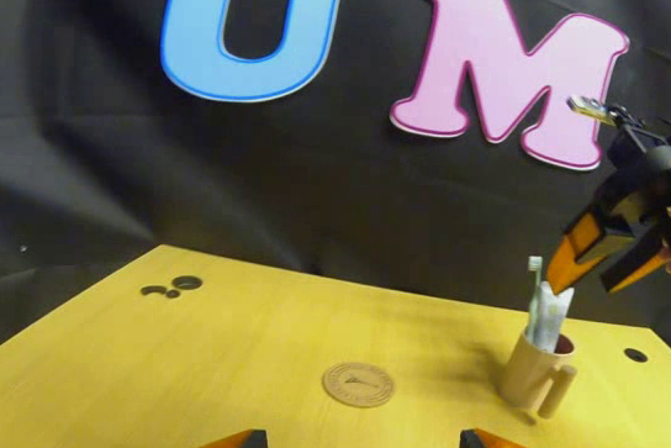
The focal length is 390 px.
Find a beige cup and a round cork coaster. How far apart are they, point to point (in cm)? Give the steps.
Beige cup: at (533, 374), depth ≈ 42.9 cm
Round cork coaster: at (358, 384), depth ≈ 46.2 cm
Gap across the image ≈ 21.1 cm
Depth gap = 46.2 - 42.9 = 3.3 cm
Distance = √(gap across the image² + depth gap²) = √(21.1² + 3.3²) = 21.4 cm
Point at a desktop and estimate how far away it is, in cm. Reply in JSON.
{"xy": [271, 341], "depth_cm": 51.6}
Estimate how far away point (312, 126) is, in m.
0.565
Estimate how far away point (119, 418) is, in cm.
31.4
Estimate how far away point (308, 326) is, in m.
0.573
